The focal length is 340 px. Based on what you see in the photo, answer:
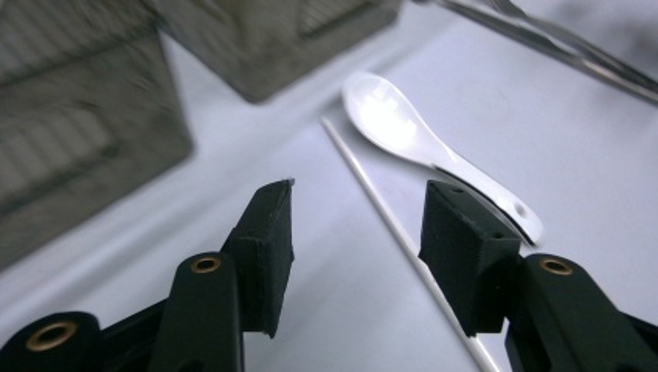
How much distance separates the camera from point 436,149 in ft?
0.635

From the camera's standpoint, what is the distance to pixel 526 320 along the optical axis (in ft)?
0.217

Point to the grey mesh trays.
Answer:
[86,140]

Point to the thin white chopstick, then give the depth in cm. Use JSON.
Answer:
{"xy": [388, 213], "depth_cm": 17.7}

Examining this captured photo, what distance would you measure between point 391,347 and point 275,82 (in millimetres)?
155

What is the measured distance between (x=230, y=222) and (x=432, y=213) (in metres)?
0.105

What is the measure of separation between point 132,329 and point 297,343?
9.0 cm

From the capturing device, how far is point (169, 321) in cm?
5.5

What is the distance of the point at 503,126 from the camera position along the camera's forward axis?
0.723ft

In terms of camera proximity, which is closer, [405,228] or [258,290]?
[258,290]

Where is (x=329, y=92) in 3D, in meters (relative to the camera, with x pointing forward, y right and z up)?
(0.217, 0.002, 0.060)

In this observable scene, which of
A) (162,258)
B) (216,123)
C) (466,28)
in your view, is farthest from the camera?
(466,28)

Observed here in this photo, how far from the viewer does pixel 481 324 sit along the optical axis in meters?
0.076

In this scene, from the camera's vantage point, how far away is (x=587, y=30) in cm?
29.4

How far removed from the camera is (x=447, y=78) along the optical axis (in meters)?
0.239

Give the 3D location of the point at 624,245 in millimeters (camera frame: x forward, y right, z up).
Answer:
(184, 164, -34)

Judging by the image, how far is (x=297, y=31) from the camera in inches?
7.21

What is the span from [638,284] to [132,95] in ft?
0.836
